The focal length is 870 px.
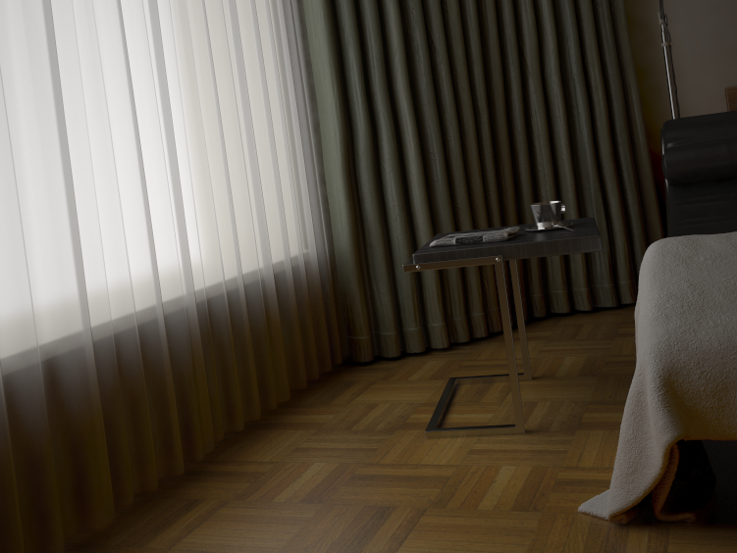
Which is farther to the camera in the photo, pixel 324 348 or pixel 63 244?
pixel 324 348

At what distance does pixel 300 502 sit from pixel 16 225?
37.1 inches

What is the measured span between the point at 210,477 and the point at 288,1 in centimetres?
176

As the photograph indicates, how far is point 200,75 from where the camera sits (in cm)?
263

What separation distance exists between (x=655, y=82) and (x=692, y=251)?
7.37 feet

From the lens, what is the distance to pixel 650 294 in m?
1.94

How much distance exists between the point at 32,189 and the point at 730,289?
1.55 metres

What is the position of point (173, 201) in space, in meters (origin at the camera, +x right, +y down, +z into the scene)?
(-0.55, -0.21, 2.42)

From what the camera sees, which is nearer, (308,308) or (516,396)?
(516,396)

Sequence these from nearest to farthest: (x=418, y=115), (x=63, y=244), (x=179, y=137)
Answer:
(x=63, y=244)
(x=179, y=137)
(x=418, y=115)

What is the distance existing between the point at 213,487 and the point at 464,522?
0.73 meters

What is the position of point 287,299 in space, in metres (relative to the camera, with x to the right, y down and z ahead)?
(-0.28, 0.08, 3.03)

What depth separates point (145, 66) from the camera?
2315mm

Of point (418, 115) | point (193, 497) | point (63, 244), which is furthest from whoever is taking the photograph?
point (418, 115)

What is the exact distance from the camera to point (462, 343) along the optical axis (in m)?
3.61

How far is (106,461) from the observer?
2.10 meters

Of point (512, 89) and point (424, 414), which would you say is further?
point (512, 89)

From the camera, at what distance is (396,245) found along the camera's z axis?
3.43 metres

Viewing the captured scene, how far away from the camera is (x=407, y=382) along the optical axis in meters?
3.13

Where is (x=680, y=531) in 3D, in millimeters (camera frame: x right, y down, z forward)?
(610, 494, 1793)

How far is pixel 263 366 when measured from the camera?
2.85 metres

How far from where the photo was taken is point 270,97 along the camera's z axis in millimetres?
3037

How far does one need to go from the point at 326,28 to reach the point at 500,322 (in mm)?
1402
